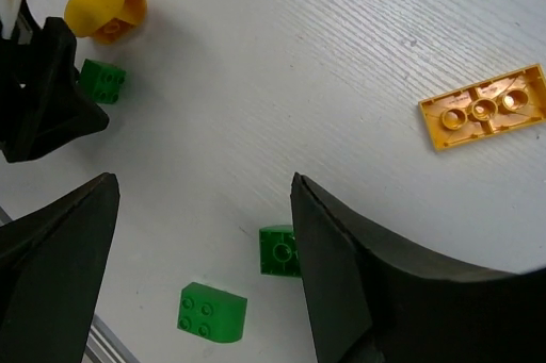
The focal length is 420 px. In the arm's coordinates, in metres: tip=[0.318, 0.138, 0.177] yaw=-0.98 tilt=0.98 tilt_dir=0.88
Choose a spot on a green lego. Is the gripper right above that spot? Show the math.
Green lego: at (211, 312)
Spot straight below the gripper: (303, 168)
Gap right in the picture ≈ -0.063 m
Gap up in the picture ≈ -0.107 m
Picture right, in the arm's axes = (cos(yaw), sin(yaw)) = (cos(-0.98), sin(-0.98)) = (0.557, -0.830)
Picture up, in the arm's axes = (-sin(yaw), cos(yaw)) = (0.830, 0.557)
Move = gap right × picture right + gap up × picture up = -0.063 × (0.557, -0.830) + (-0.107) × (0.830, 0.557) = (-0.124, -0.007) m
Goal = tip + move = (0.318, 0.138) + (-0.124, -0.007) = (0.194, 0.131) m
Length of the move = √((-0.124)² + (-0.007)²) = 0.124 m
Lined up (within 0.02 m)? 0.124 ≥ 0.02, so no
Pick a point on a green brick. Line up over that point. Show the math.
Green brick: at (101, 80)
Spot straight below the gripper: (303, 168)
Gap right in the picture ≈ -0.158 m
Gap up in the picture ≈ 0.069 m
Picture right, in the arm's axes = (cos(yaw), sin(yaw)) = (cos(-0.98), sin(-0.98)) = (0.557, -0.830)
Picture up, in the arm's axes = (-sin(yaw), cos(yaw)) = (0.830, 0.557)
Move = gap right × picture right + gap up × picture up = -0.158 × (0.557, -0.830) + 0.069 × (0.830, 0.557) = (-0.031, 0.170) m
Goal = tip + move = (0.318, 0.138) + (-0.031, 0.170) = (0.287, 0.308) m
Length of the move = √((-0.031)² + 0.170²) = 0.173 m
Lined up already (within 0.02 m)? 0.173 ≥ 0.02, so no
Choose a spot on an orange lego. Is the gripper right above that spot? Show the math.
Orange lego: at (512, 101)
Spot straight below the gripper: (303, 168)
Gap right in the picture ≈ 0.124 m
Gap up in the picture ≈ 0.041 m
Picture right, in the arm's axes = (cos(yaw), sin(yaw)) = (cos(-0.98), sin(-0.98)) = (0.557, -0.830)
Picture up, in the arm's axes = (-sin(yaw), cos(yaw)) = (0.830, 0.557)
Move = gap right × picture right + gap up × picture up = 0.124 × (0.557, -0.830) + 0.041 × (0.830, 0.557) = (0.103, -0.080) m
Goal = tip + move = (0.318, 0.138) + (0.103, -0.080) = (0.421, 0.058) m
Length of the move = √(0.103² + (-0.080)²) = 0.130 m
Lined up (within 0.02 m)? 0.130 ≥ 0.02, so no
